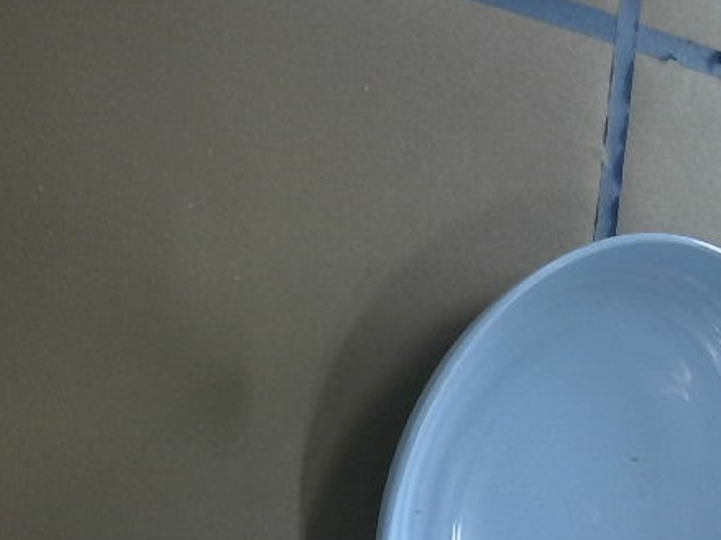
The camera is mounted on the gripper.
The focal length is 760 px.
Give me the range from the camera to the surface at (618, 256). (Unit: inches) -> Maybe 9.7 inches.
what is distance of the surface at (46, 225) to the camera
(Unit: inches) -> 7.6 inches, roughly.
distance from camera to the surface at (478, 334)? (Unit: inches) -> I'd say 8.5 inches.
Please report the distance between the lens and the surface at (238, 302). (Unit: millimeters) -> 215 millimeters, roughly.
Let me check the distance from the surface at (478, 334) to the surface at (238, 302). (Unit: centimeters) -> Just about 6.9 centimeters.
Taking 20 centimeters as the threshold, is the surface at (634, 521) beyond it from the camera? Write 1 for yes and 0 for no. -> 1
